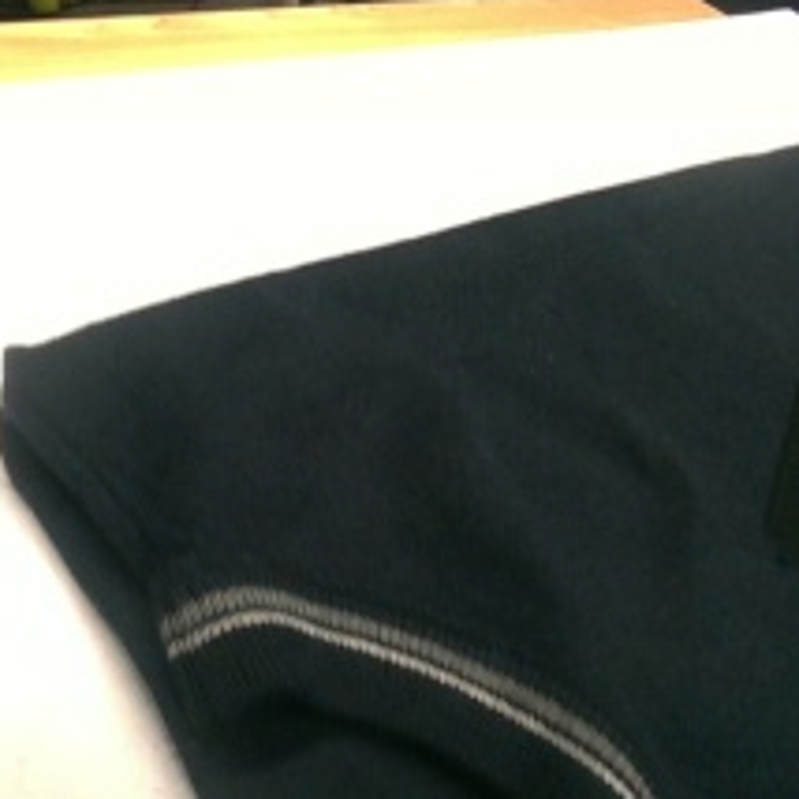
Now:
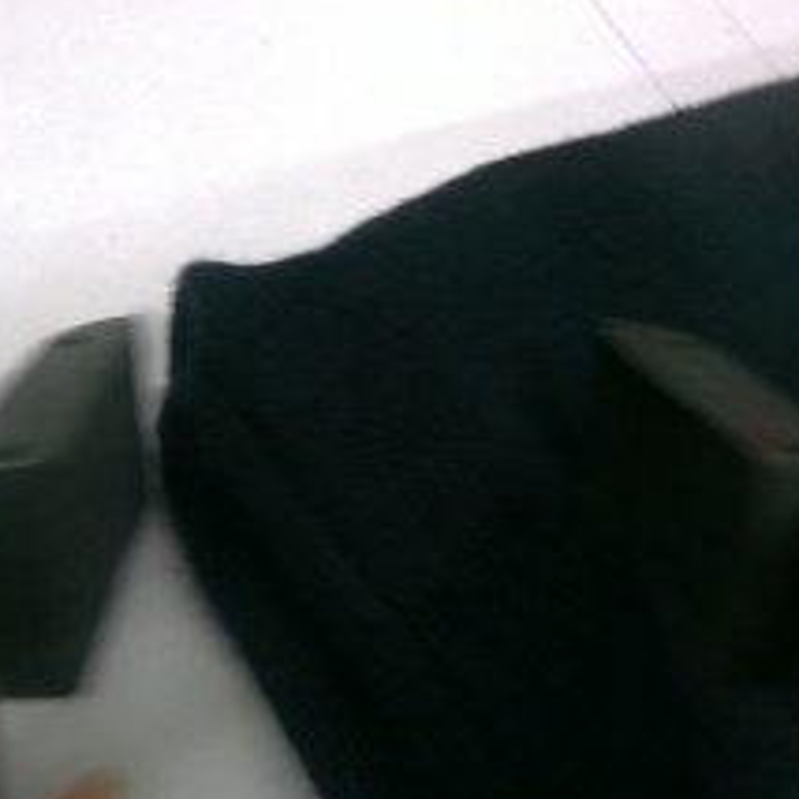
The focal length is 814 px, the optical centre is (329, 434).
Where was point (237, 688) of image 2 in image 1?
[34, 536]
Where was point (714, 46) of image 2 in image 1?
[328, 241]
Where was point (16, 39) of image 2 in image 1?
out of view
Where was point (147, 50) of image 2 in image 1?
out of view
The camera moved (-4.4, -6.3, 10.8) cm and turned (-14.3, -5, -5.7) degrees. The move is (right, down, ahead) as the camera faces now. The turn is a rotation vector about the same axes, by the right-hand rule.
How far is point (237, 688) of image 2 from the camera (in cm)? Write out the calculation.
Same point in image 1: (34, 536)
Lens distortion: small
With the camera's turn undone = (34, 536) rotated by (14.3, 5, 5.7) degrees = (113, 306)
Shift in y = 306 - 688 = -382 px
Pixels from centre = 306 - 434 = -128 px
Depth = (focal length * move down - pixels from centre * move ahead) / shift = (814 * (-6.3) - (-128) * 10.8) / (-382) = (-5128.2 - (-1382.4)) / (-382) = -3745.8 / (-382) = 9.8 cm
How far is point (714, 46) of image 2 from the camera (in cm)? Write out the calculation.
Same point in image 1: (328, 241)
Lens distortion: small
With the camera's turn undone = (328, 241) rotated by (14.3, 5, 5.7) degrees = (435, 11)
Shift in x = 435 - 714 = -279 px
Pixels from centre = 435 - 329 = 106 px
Depth = (focal length * move right - pixels from centre * move ahead) / shift = (814 * (-4.4) - 106 * 10.8) / (-279) = (-3581.6 - 1144.8) / (-279) = -4726.4 / (-279) = 16.9 cm
